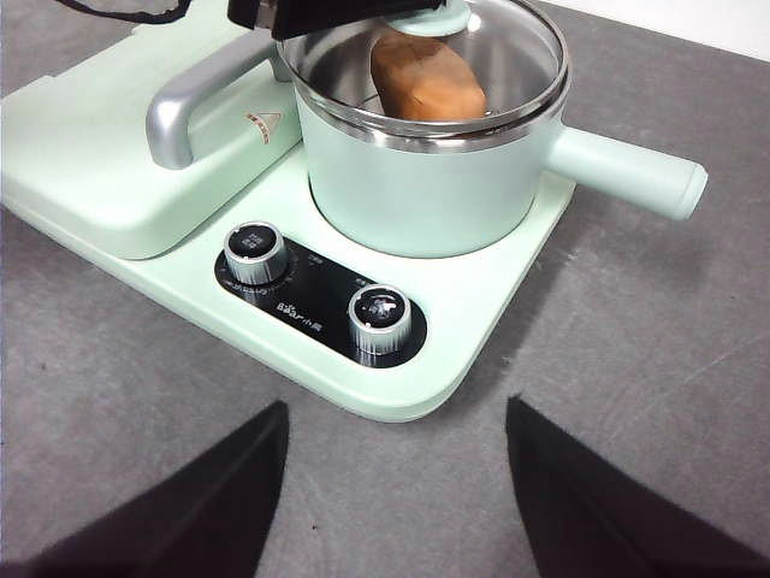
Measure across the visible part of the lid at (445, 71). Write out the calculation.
Physical size ≈ 15.1 cm
Edge pixels: (305, 100), (565, 48)
Size in pixels = sqrt((565 - 305)^2 + (100 - 48)^2) = 265 px
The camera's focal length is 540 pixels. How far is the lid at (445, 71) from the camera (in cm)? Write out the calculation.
Distance = focal length * physical size / size in pixels = 540 * 15.1 / 265 = 30.8 cm
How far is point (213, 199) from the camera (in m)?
0.338
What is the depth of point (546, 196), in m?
0.367
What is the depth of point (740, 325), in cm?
37.2
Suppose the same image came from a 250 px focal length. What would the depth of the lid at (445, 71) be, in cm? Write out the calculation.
Distance = focal length * physical size / size in pixels = 250 * 15.1 / 265 = 14.2 cm
